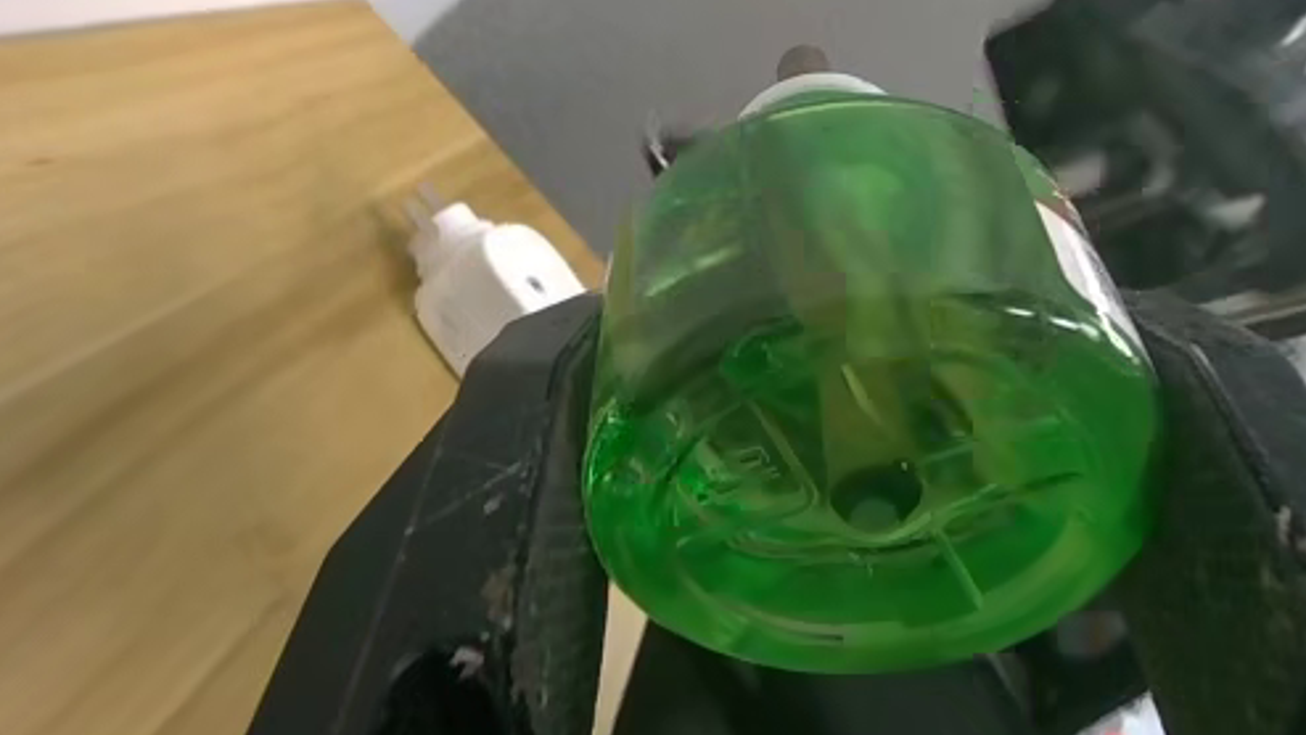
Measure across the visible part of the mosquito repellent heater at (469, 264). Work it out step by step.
True span ≈ 5.4 cm
Endpoints: (412, 302), (527, 226)
Apparent span = √((527 - 412)² + (302 - 226)²) = 138 px
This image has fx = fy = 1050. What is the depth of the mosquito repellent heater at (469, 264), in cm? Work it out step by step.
Distance from the camera = focal length · true span / apparent span = 1050 · 5.4 / 138 = 41.1 cm
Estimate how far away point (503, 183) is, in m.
0.56
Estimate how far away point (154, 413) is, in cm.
27.5
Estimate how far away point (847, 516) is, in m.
0.08
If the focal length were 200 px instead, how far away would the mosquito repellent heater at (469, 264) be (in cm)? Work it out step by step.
Distance from the camera = focal length · true span / apparent span = 200 · 5.4 / 138 = 7.8 cm
